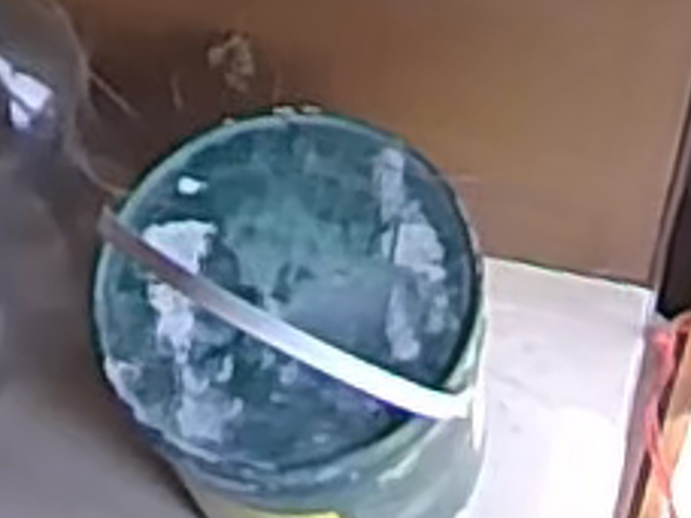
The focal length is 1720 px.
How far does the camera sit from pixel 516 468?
926 mm

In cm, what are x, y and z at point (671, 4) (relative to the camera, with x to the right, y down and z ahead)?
(13.5, -10.6, 70.1)

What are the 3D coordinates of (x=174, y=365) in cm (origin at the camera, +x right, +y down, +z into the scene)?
(-7.3, 4.5, 74.8)

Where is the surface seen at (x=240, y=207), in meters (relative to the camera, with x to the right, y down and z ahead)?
(-0.046, -0.023, 0.777)

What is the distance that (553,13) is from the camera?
2.401 ft

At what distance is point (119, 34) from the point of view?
83.2cm

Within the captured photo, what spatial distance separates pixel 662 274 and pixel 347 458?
29.8cm

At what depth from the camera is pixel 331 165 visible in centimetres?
78.1

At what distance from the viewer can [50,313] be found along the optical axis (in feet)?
3.073

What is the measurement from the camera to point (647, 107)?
0.781 metres

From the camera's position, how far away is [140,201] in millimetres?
778

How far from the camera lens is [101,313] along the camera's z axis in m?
0.758

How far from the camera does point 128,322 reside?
2.485 ft
